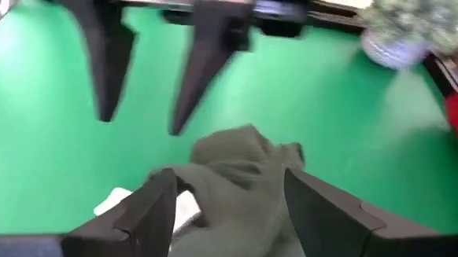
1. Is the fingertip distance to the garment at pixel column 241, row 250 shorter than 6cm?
No
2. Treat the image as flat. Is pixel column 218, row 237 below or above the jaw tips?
Below
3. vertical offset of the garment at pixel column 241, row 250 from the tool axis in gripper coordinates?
11.8cm down
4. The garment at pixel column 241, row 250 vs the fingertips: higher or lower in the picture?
Lower
